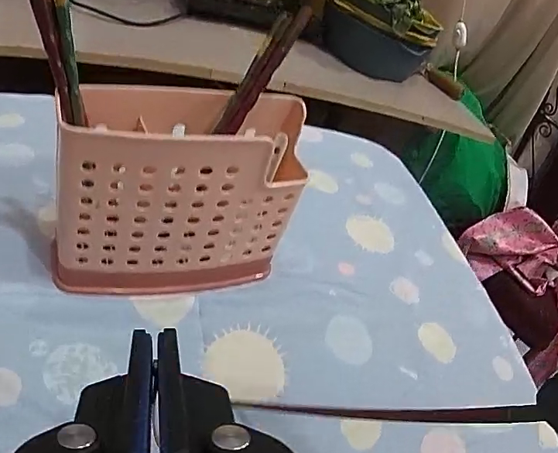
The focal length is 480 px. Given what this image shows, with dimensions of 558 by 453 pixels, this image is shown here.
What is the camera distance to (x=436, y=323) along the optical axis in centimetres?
45.6

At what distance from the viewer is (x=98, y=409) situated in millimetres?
83

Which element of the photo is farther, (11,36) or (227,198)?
(11,36)

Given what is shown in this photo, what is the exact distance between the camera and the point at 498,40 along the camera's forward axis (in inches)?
50.01

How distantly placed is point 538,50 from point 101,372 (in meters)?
1.457

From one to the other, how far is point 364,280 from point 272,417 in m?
0.184

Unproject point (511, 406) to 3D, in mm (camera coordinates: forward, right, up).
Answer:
(410, 241, -172)

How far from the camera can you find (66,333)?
0.310m

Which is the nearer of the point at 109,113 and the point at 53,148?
the point at 109,113

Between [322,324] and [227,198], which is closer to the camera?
[227,198]

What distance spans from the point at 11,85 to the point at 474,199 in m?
1.007

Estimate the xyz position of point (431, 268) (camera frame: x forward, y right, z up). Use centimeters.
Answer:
(52.1, 17.5, -4.6)

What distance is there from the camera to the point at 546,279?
3.630ft

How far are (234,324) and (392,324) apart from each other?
156 mm

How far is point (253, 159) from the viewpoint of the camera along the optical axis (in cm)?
31.4

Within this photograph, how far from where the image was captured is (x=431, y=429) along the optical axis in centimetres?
35.9

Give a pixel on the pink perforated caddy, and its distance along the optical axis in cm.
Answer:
(181, 200), 31.5 cm

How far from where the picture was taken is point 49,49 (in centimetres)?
25.6
